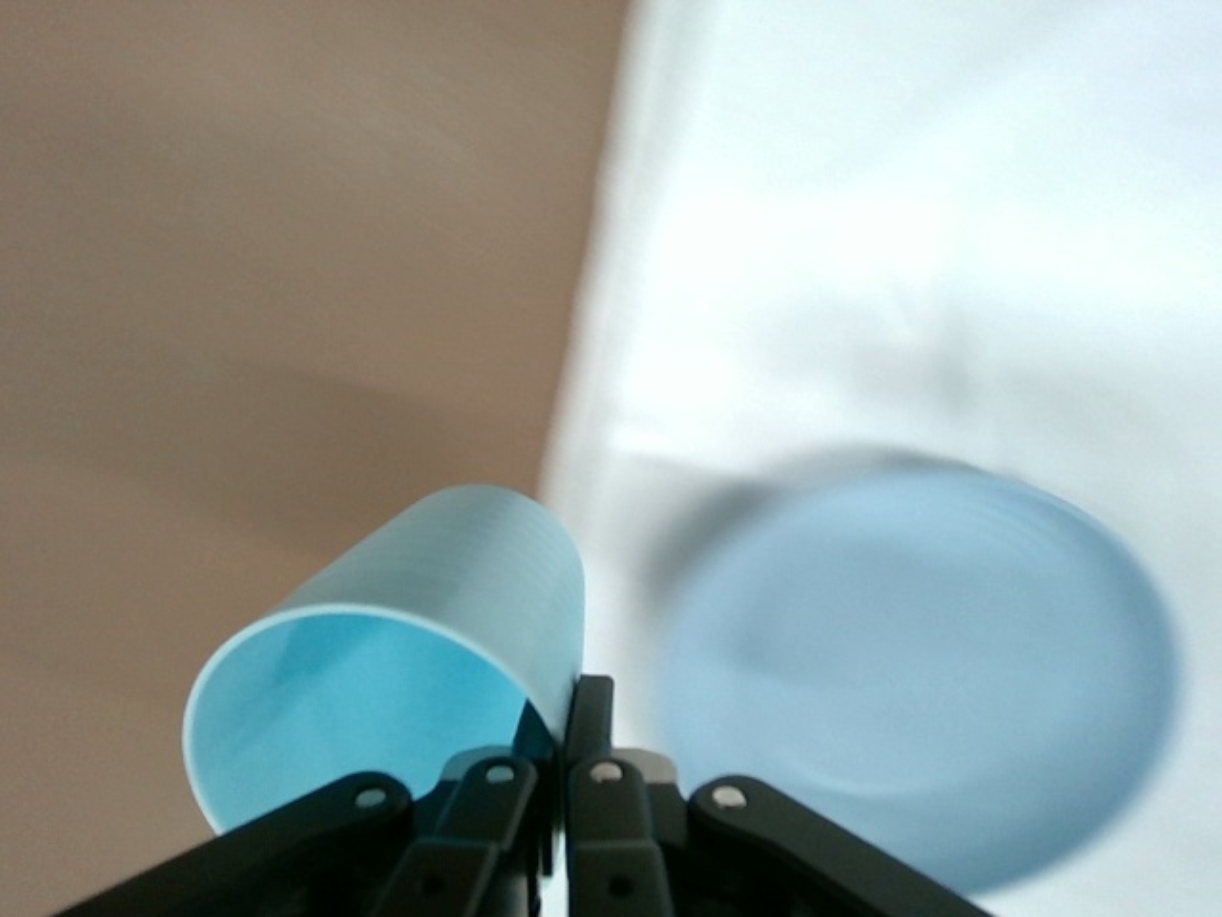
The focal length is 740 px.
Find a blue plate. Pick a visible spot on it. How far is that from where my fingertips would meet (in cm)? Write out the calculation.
Where the fingertips would meet: at (570, 746), depth: about 16.4 cm
Blue plate: at (917, 669), depth: about 29.7 cm
Forward = object depth - fingertip depth = 29.7 - 16.4 = 13.3 cm
Right of the fingertips: about 13.2 cm
Down from the fingertips: about 2.0 cm
Total distance = sqrt(forward^2 + right^2 + down^2) = sqrt(13.3^2 + 13.2^2 + 2.0^2) = 18.8 cm
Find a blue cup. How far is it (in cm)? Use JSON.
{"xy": [403, 640], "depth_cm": 19.9}
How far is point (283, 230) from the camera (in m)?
0.277
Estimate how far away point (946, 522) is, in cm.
27.6
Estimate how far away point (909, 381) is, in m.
0.267
